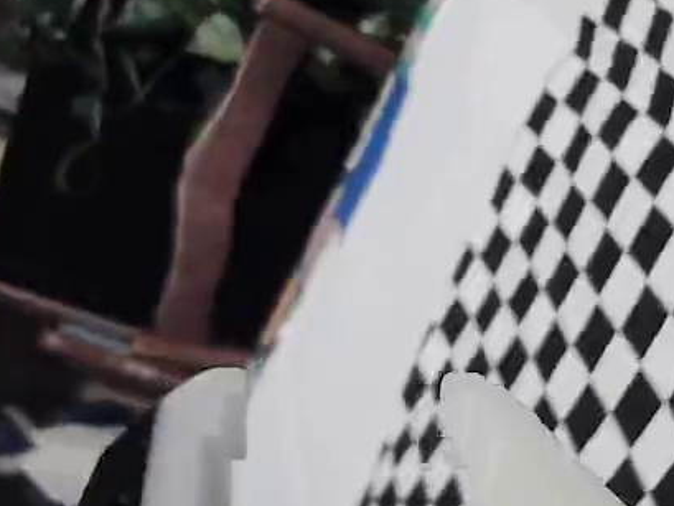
Let me know whether the surface at (493, 285) is farther from the camera than 90 cm. Yes or no? no
Which is the more faraway one, the surface at (195, 244) or the surface at (454, 145)? the surface at (195, 244)
Tell me the distance between the camera and the wooden chair seen at (226, 172). 90.9 cm
Which sits closer to the camera, the surface at (384, 117) or the surface at (129, 48), in this frame? the surface at (384, 117)
Check which of the surface at (78, 160) and the surface at (15, 353) is farther from the camera. the surface at (15, 353)
Could you tell me how far apart the surface at (384, 117) and the surface at (454, 145) really are? 14.3 cm
